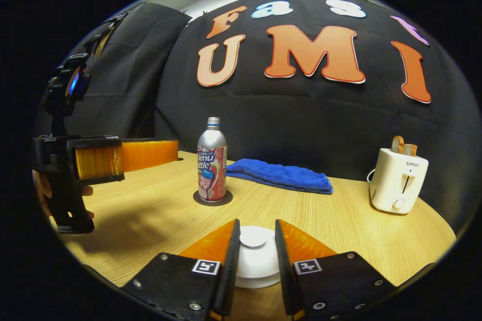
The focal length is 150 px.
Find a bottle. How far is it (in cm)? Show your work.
Pixel: (212, 143)
Edge pixels: (197, 159), (226, 159)
Size in the image = 226 − 197 = 29 px
Real size ≈ 5.8 cm
Distance from the camera = focal length × real size / size in the image = 150 × 5.8 / 29 = 30.0 cm
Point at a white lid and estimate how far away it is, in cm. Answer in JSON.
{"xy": [257, 262], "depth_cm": 8.9}
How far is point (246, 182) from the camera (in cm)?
45.7
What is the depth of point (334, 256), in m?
0.063
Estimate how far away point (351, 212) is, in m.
0.288
